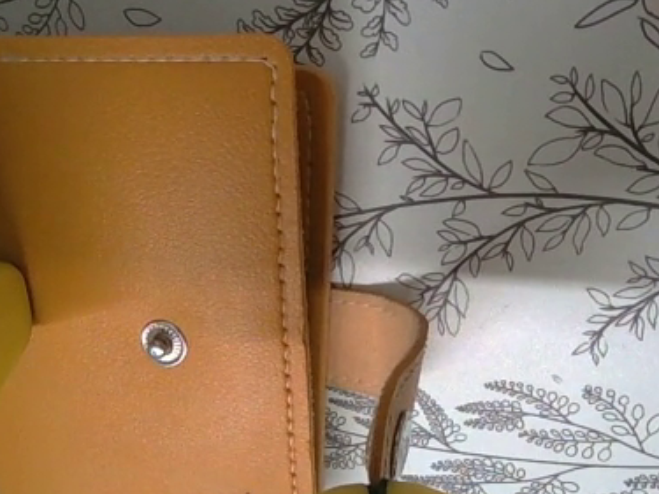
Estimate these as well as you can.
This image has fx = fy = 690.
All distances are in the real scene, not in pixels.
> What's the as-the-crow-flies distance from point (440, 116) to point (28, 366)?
9 centimeters.
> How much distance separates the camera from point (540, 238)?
12 centimeters.
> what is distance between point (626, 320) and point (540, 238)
2 centimeters.
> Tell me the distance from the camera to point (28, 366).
13 centimeters.
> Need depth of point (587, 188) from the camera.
11 centimeters.
